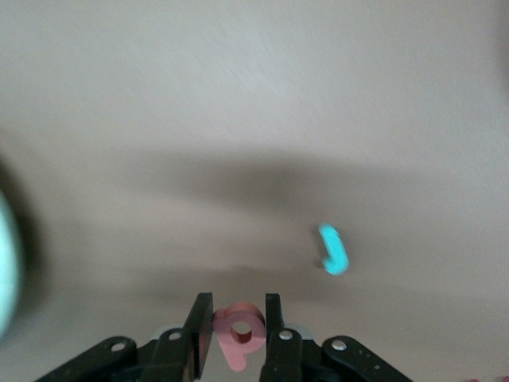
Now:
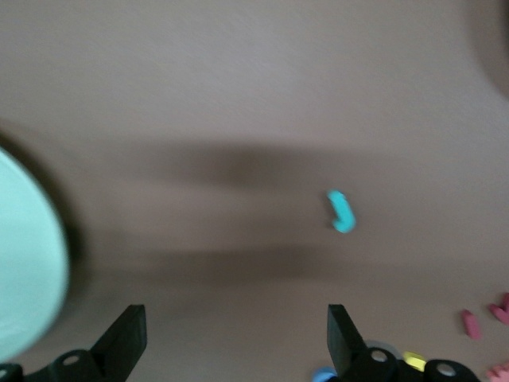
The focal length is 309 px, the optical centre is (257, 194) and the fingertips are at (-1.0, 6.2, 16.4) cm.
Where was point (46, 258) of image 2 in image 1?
out of view
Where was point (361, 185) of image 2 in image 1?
[359, 223]
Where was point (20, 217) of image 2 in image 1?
out of view
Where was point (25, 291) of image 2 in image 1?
out of view
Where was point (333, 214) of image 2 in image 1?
[324, 252]
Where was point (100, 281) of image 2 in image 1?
[56, 294]
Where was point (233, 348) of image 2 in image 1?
out of view
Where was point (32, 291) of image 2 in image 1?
out of view
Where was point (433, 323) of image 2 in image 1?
out of view
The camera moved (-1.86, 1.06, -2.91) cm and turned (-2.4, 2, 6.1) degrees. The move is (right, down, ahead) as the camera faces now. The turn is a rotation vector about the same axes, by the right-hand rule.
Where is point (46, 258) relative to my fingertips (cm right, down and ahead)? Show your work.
Same point in image 1: out of view, so can't triangulate
Depth by eye ≈ 22.4 cm
Right of the camera = (x - centre x) * depth / focal length = (46 - 257) * 22.4 / 309 = -15.3 cm
Down from the camera = (y - centre y) * depth / focal length = (258 - 194) * 22.4 / 309 = 4.6 cm
Offset = (right, down, depth) - fingertips = (-15.3, 4.6, 22.4) - (-1.0, 6.2, 16.4) = (-14.3, -1.6, 6.0) cm
Between the fingers? no
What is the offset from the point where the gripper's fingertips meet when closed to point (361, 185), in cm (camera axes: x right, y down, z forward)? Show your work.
Same point in image 1: (359, 223)
Lens distortion: small
With the camera's turn undone = (359, 223) rotated by (2.4, -2, -6.1) degrees = (349, 199)
Disparity in y = 199 - 185 = 14 px
Pixels from centre = 199 - 194 = 5 px
Depth = (focal length * move down - pixels from centre * move ahead) / disparity = (309 * 1.06 - 5 * (-2.91)) / 14 = (327.54 - (-14.55)) / 14 = 342.09 / 14 = 24.4 cm
Right of the camera = (x - centre x) * depth / focal length = (361 - 257) * 24.4 / 309 = 8.2 cm
Down from the camera = (y - centre y) * depth / focal length = (185 - 194) * 24.4 / 309 = -0.7 cm
Offset = (right, down, depth) - fingertips = (8.2, -0.7, 24.4) - (-1.0, 6.2, 16.4) = (9.2, -6.9, 8.0) cm
Between the fingers? no
